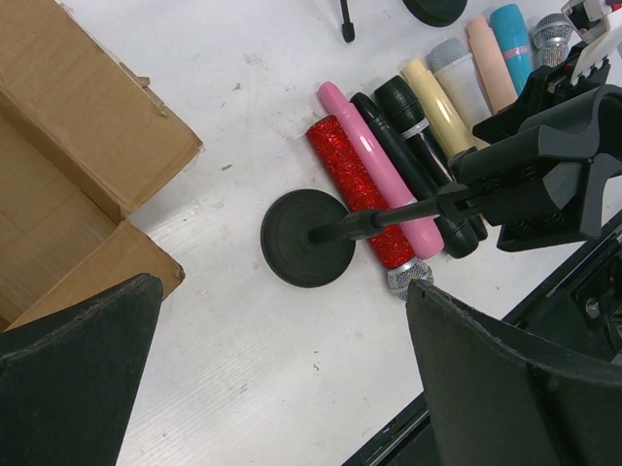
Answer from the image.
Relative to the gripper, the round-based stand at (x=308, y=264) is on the right.
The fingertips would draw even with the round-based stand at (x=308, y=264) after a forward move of 7.4 inches.
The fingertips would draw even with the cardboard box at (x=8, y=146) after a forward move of 8.6 inches.
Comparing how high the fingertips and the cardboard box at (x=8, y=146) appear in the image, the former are lower.
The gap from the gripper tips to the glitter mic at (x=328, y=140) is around 13.3 inches.
